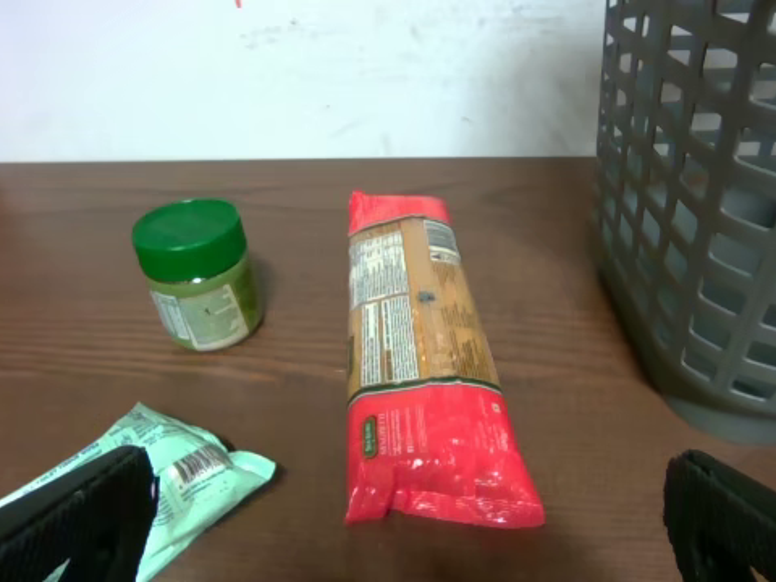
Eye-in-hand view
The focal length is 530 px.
**Question:** How wide is the green-lidded jar at 186,236 where the fingers would close on it? I need it in centimeters.
**Answer:** 6.1cm

**Question:** depth from camera for the pale green pouch at 207,476
I need it in centimeters.
**Answer:** 24.0cm

**Question:** I'd like the real length of the green-lidded jar at 186,236, please. I need it in centimeters.
**Answer:** 10.0cm

